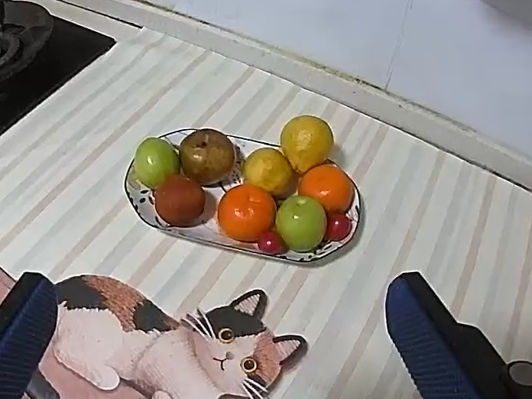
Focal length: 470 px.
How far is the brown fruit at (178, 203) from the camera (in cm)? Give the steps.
True size ≈ 5.4 cm
Opposite edges: (163, 220), (197, 183)
Size in the image = sqrt((197 - 163)^2 + (220 - 183)^2) = 50 px
Distance from the camera = focal length * true size / size in the image = 470 * 5.4 / 50 = 50.8 cm
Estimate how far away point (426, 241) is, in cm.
52.2
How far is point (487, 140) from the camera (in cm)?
58.0
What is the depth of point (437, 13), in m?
0.517
